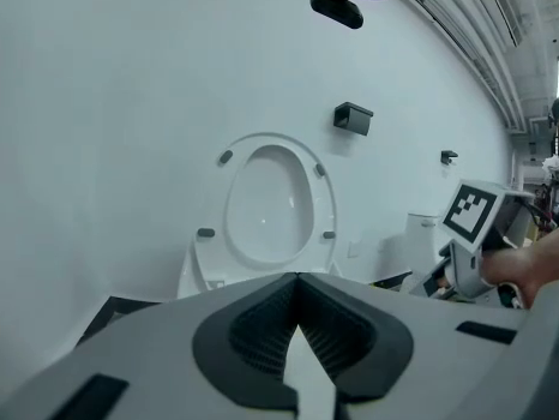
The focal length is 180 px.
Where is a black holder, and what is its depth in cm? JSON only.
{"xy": [353, 118], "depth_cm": 75.5}
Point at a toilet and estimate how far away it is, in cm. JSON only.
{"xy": [270, 221], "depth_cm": 45.0}
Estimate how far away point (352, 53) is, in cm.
85.0
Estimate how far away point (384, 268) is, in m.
1.05
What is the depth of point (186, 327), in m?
0.05
